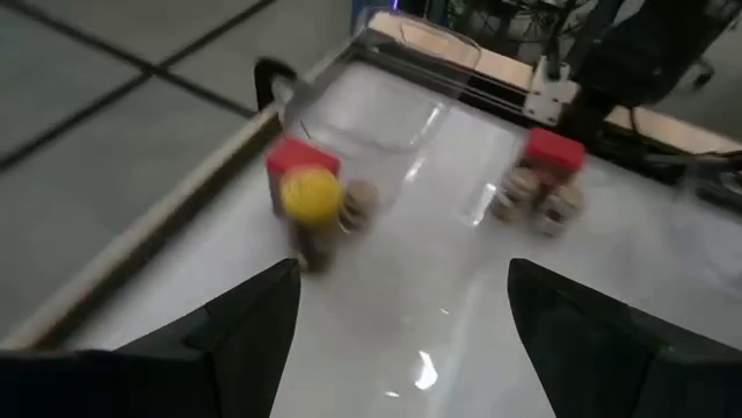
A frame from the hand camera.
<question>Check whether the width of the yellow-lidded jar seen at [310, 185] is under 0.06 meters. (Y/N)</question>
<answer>Y</answer>
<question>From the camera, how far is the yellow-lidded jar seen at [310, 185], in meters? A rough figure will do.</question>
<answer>around 0.32 meters</answer>
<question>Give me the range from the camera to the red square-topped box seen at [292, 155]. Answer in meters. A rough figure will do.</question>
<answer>around 0.36 meters</answer>
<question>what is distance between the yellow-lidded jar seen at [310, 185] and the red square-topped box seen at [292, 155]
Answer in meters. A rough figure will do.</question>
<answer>around 0.06 meters</answer>
